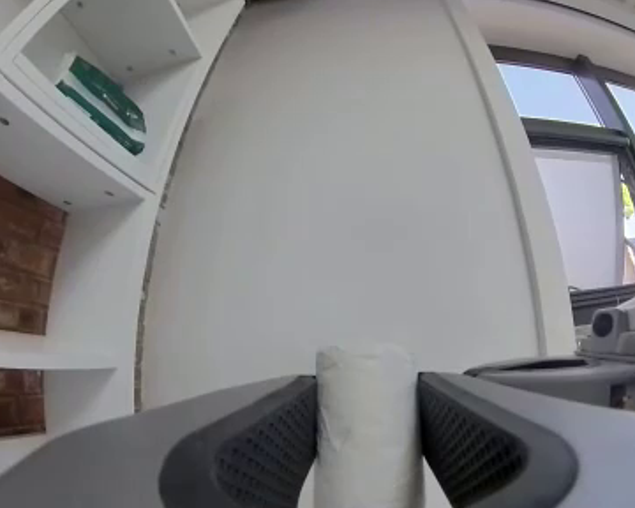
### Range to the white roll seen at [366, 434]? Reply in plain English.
It's about 0.094 metres away.

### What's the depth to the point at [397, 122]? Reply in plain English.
0.748 metres.

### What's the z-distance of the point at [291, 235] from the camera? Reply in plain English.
0.705 metres, roughly.

